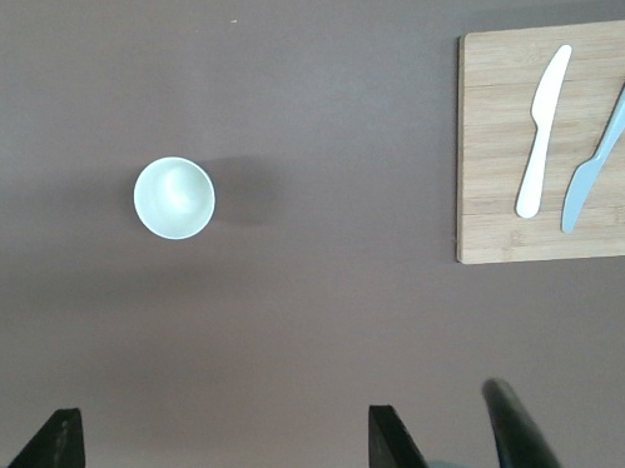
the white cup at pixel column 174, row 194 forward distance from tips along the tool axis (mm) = 358
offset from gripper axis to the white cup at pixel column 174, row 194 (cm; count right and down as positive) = (-7.3, -6.4)
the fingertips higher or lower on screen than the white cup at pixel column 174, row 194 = lower
